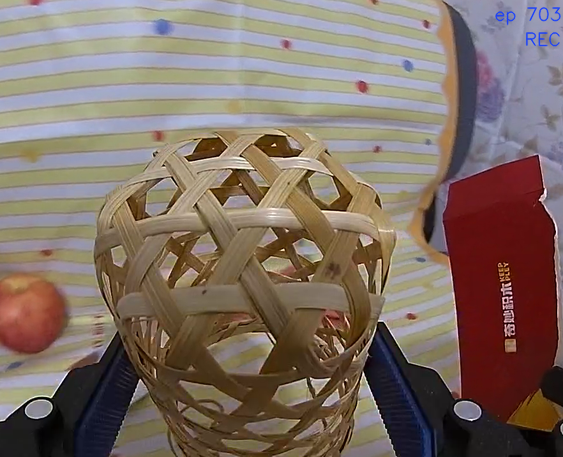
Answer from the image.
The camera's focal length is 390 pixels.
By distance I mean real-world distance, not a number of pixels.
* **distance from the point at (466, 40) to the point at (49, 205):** 0.55 meters
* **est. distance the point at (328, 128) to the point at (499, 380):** 0.30 meters
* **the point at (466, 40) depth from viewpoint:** 0.46 meters
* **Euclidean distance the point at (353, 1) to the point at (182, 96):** 0.23 meters
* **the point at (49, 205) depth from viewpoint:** 0.30 meters
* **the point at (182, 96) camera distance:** 0.32 meters
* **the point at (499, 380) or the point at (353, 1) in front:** the point at (499, 380)
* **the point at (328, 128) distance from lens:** 0.41 meters
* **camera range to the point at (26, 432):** 0.06 meters
